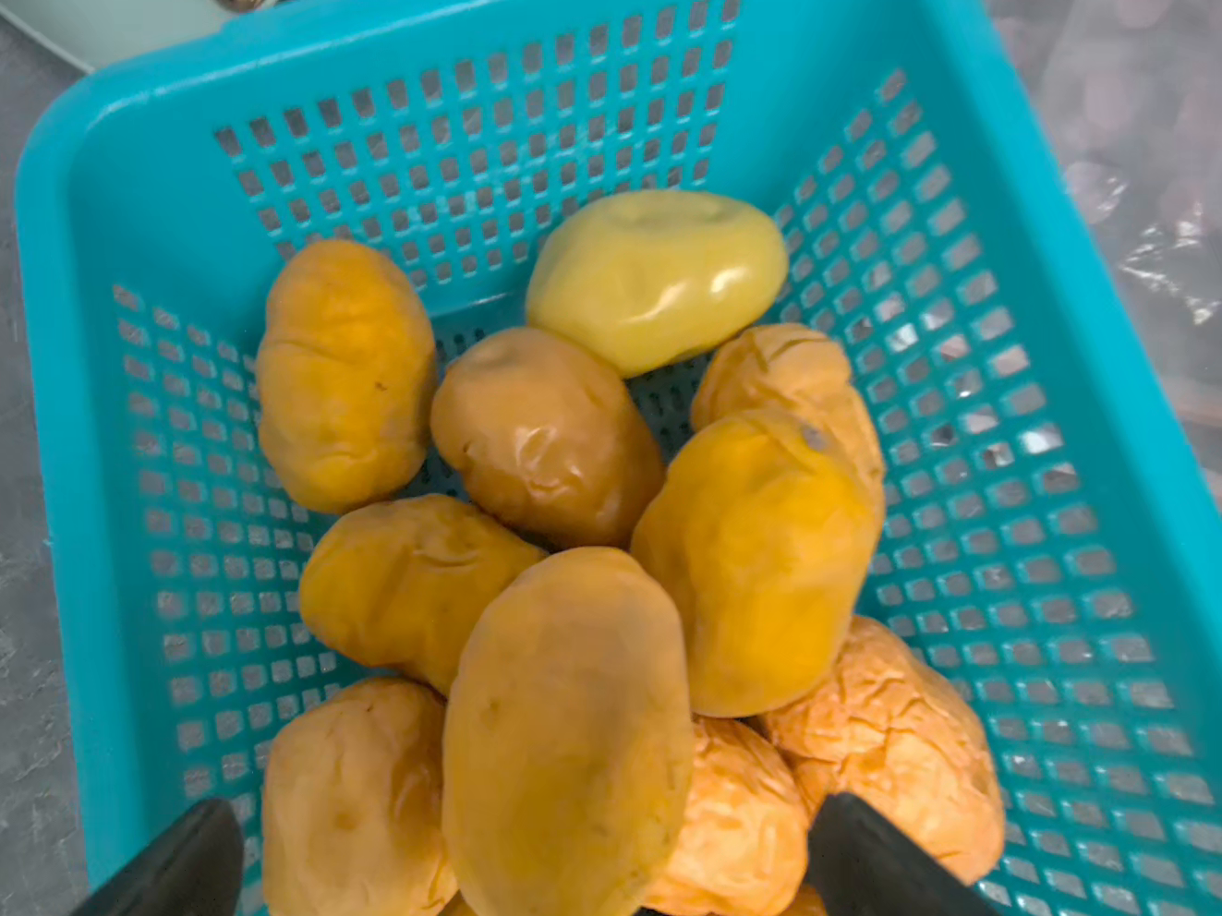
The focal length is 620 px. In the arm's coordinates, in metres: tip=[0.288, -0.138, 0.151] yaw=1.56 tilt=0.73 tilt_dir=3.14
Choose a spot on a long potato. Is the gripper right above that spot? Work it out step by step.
Long potato: at (566, 748)
Going straight down, the gripper lands at: (522, 805)
Offset right in the image ≈ 0.010 m
Offset up in the image ≈ 0.010 m
Image right, in the arm's axes = (cos(yaw), sin(yaw)) = (cos(1.56), sin(1.56)) = (0.011, 1.000)
Image up, in the arm's axes = (-sin(yaw), cos(yaw)) = (-1.000, 0.011)
Move = offset right * image right + offset up * image up = 0.010 * (0.011, 1.000) + 0.010 * (-1.000, 0.011) = (-0.010, 0.010) m
New position = tip + move = (0.288, -0.138) + (-0.010, 0.010) = (0.278, -0.128) m
Length of the move = sqrt((-0.010)^2 + 0.010^2) = 0.014 m
Lined up (within 0.02 m)? 0.014 < 0.02, so yes
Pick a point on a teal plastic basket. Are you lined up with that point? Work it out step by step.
Teal plastic basket: at (52, 439)
Going straight down, the gripper lands at: (522, 805)
Offset right in the image ≈ -0.118 m
Offset up in the image ≈ 0.078 m
Image right, in the arm's axes = (cos(yaw), sin(yaw)) = (cos(1.56), sin(1.56)) = (0.011, 1.000)
Image up, in the arm's axes = (-sin(yaw), cos(yaw)) = (-1.000, 0.011)
Move = offset right * image right + offset up * image up = -0.118 * (0.011, 1.000) + 0.078 * (-1.000, 0.011) = (-0.079, -0.117) m
New position = tip + move = (0.288, -0.138) + (-0.079, -0.117) = (0.209, -0.255) m
Length of the move = sqrt((-0.079)^2 + (-0.117)^2) = 0.141 m
Lined up (within 0.02 m)? 0.141 >= 0.02, so no
